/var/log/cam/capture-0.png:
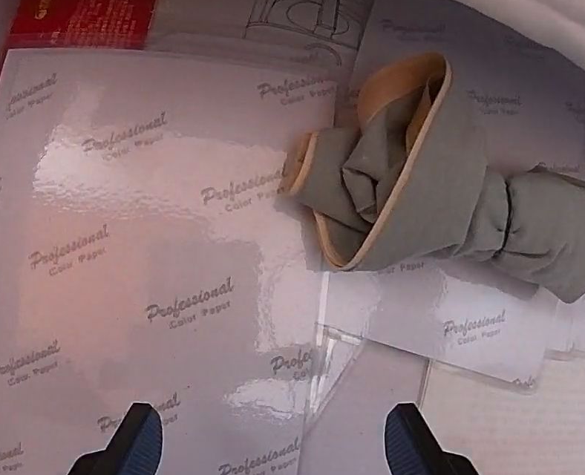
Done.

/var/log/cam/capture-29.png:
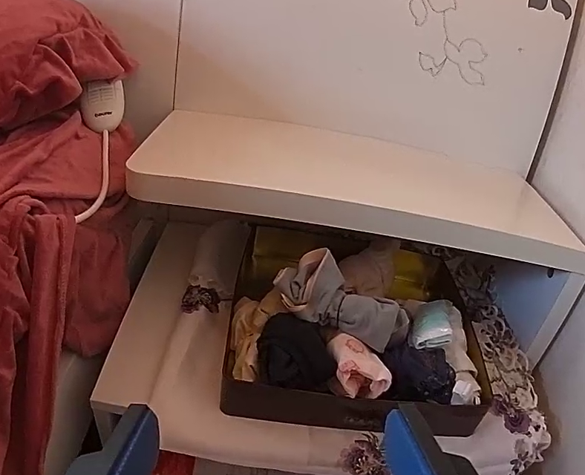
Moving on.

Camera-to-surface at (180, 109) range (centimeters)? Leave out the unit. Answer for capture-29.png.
62.3
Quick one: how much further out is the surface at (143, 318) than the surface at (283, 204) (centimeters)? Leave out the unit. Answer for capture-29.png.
6.8
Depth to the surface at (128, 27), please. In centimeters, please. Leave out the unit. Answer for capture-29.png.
56.9
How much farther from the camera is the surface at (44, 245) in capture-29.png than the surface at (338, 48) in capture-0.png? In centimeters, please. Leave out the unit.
13.3
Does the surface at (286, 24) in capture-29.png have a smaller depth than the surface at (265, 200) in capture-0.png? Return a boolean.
false
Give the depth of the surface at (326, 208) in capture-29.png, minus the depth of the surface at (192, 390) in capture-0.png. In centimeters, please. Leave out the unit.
26.1
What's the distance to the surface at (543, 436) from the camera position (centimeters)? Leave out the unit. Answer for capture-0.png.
19.8
